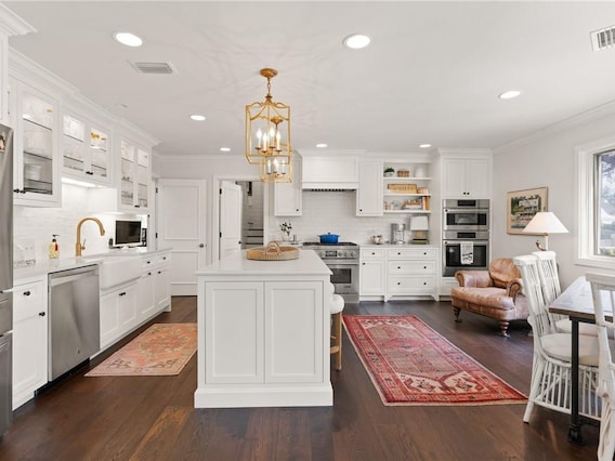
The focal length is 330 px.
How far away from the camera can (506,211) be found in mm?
5191

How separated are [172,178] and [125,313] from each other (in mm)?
2937

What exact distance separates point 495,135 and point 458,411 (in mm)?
3844

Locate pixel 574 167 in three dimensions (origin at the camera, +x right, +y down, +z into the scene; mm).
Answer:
(3135, -746, 3947)

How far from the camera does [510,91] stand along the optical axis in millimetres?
3111

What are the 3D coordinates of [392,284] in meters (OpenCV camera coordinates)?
(1.40, 0.88, 5.49)

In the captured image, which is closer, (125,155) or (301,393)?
(301,393)

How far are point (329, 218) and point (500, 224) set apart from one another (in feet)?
9.07

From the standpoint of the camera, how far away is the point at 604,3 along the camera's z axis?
6.26 ft

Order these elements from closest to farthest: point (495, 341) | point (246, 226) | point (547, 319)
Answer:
point (547, 319) < point (495, 341) < point (246, 226)

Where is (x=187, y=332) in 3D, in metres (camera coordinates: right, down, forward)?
(-1.39, 1.19, 3.84)

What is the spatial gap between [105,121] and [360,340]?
3729 millimetres

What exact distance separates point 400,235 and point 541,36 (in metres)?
3.99

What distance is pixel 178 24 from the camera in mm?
2049

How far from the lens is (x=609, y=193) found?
3698 mm

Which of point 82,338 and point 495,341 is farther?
point 495,341

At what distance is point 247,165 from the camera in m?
5.88

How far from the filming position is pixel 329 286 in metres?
2.37

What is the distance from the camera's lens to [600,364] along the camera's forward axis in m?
1.56

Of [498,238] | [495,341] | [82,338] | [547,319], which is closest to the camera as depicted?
[547,319]

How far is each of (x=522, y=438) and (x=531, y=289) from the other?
0.90 m

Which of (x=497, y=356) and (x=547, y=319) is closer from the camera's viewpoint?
(x=547, y=319)

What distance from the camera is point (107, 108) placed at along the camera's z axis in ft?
11.6
